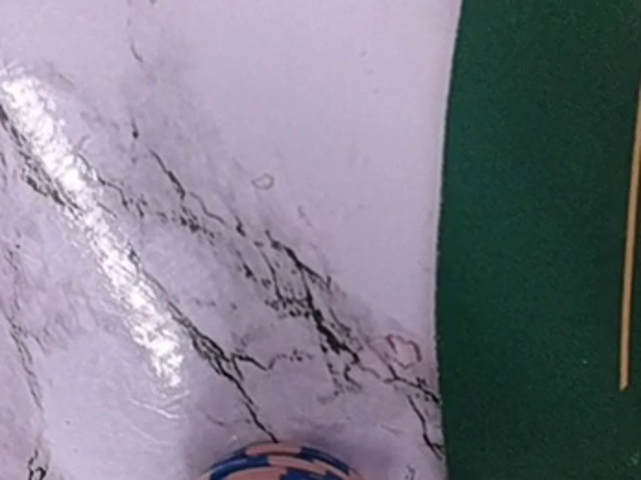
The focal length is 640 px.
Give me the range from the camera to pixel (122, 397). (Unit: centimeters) Approximately 12.0 cm.
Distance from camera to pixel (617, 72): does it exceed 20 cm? No.
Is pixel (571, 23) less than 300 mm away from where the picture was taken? Yes.
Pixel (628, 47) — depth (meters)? The depth is 0.108 m.
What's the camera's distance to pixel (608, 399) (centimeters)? 11.5 cm, roughly.
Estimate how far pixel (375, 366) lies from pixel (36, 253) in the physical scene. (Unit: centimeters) The distance is about 7.0 cm.
